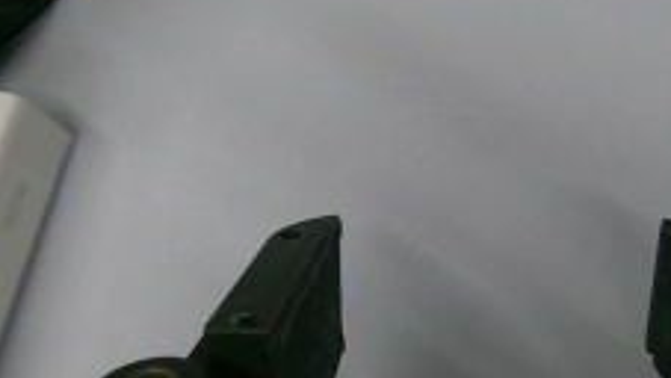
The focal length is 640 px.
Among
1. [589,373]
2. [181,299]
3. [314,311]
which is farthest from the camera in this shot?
[181,299]

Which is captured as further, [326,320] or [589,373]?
[589,373]

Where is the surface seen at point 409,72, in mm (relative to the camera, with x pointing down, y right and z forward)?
(-26, 17, 142)

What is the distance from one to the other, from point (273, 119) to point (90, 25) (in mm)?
54

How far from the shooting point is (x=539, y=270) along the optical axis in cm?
12.1

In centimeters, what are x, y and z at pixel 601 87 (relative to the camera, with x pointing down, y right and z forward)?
(-2.2, 5.7, 13.2)

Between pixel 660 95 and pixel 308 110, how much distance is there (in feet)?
0.249

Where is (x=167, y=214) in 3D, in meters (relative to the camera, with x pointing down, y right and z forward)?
(0.005, -0.035, 0.143)

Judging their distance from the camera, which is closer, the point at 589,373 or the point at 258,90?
the point at 589,373

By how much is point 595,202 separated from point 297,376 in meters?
0.077

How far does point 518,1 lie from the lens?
0.143 meters

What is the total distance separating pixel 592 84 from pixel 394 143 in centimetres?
4.4

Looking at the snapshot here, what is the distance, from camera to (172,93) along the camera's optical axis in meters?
0.153

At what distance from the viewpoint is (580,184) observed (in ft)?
0.412

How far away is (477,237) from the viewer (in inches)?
4.97

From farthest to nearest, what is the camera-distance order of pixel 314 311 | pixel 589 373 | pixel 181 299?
pixel 181 299
pixel 589 373
pixel 314 311

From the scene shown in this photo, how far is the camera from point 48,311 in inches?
5.54

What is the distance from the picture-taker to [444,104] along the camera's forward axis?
0.138 m

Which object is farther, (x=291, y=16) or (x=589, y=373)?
(x=291, y=16)

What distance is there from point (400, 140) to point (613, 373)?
0.063 meters

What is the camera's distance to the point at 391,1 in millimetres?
150

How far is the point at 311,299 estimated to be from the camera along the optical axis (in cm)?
8.2

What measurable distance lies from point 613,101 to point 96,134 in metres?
0.114
